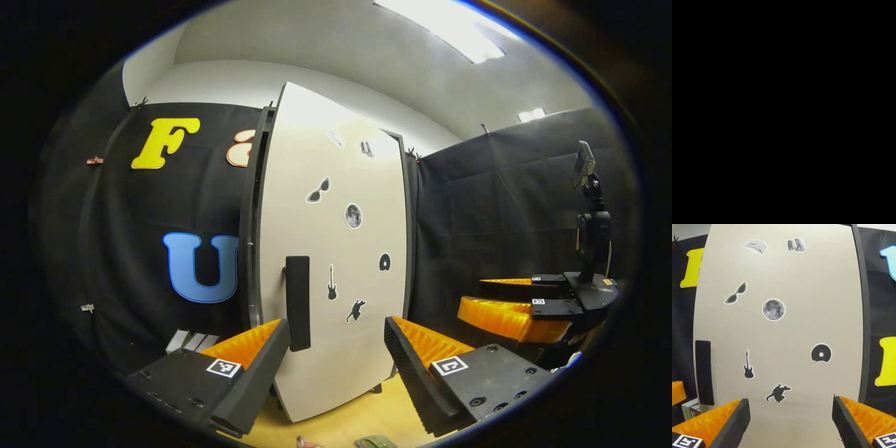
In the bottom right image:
The small box at (x=689, y=407) appears at a camera distance of 0.611 m.
Pixel (x=883, y=228) appears at a camera distance of 0.857 m.
Pixel (x=854, y=251) appears at a camera distance of 0.365 m.
